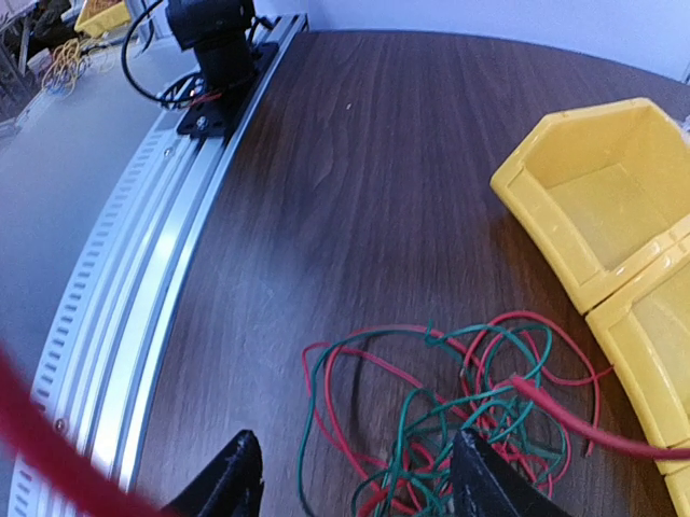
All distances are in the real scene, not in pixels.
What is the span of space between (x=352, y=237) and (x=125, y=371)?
198 millimetres

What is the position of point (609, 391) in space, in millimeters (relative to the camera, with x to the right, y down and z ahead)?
(174, 91, 192)

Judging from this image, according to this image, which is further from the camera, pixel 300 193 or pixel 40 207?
pixel 40 207

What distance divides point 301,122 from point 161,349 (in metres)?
0.25

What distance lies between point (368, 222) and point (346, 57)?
0.26 metres

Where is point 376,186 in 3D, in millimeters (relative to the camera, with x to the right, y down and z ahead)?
(21, -56, 294)

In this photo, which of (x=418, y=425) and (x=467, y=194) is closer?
(x=418, y=425)

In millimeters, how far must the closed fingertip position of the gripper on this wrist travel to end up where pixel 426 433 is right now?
122

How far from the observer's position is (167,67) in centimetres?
45.7

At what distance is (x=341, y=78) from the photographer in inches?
15.24

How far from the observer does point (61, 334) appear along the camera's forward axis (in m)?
0.24

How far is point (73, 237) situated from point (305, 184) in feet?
0.80

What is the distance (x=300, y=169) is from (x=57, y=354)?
0.27m

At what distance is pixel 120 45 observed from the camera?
0.56 meters

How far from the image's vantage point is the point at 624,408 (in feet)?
0.60

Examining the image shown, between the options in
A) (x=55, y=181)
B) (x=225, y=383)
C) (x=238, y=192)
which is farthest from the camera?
(x=55, y=181)

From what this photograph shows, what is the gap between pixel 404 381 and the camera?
0.21 m

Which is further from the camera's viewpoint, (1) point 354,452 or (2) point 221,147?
(2) point 221,147

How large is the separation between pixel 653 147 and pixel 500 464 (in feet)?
1.06

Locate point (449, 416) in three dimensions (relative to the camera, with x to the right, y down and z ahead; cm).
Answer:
(5.9, 9.5, 19.9)

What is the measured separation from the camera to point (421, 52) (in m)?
0.41

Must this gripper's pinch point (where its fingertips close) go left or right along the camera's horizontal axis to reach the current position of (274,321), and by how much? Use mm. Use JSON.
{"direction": "left", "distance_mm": 53}

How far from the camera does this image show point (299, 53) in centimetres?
43.1

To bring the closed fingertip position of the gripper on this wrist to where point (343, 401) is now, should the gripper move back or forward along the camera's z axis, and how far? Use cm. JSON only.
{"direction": "forward", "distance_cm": 11.7}

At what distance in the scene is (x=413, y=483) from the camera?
0.18 m

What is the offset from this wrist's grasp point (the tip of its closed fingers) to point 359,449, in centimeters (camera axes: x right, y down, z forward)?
(0.4, 5.8, 10.1)

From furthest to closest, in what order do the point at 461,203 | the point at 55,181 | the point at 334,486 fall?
the point at 55,181 → the point at 461,203 → the point at 334,486
